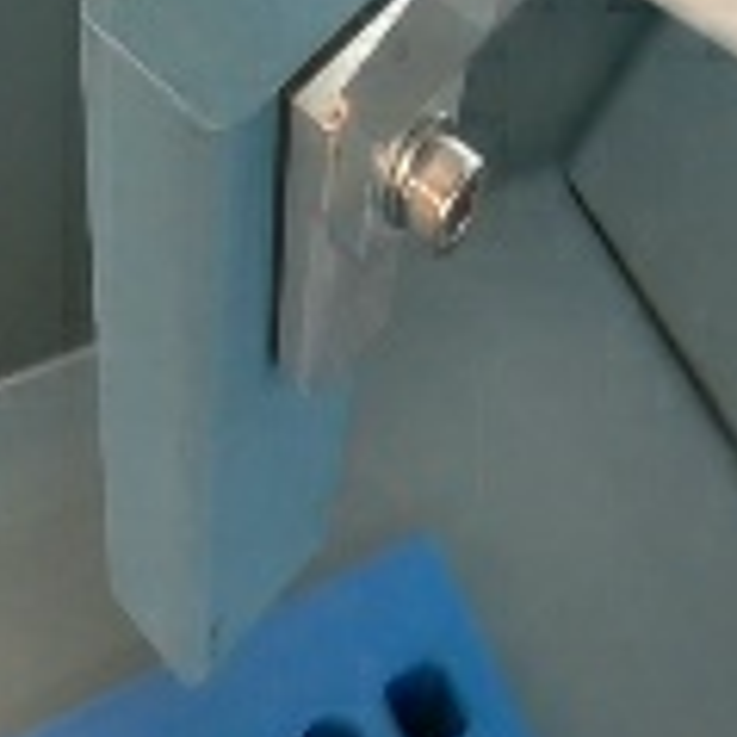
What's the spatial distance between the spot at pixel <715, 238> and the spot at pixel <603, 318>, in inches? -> approx. 2.0 in
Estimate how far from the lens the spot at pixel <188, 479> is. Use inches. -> approx. 5.8 in
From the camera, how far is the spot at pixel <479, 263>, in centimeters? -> approx. 47.3 cm
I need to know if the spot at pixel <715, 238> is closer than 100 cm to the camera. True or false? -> true
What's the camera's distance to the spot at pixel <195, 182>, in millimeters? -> approx. 115 mm
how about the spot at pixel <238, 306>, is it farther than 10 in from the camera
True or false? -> false
